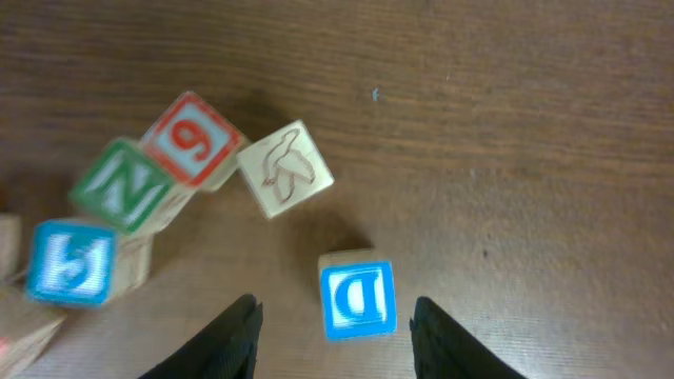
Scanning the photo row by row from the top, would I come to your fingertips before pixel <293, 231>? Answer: No.
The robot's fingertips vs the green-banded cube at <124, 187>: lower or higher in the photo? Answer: Lower.
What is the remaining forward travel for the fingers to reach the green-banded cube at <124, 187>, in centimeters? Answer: 5.4cm.
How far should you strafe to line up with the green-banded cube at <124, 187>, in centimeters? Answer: 8.6cm left.
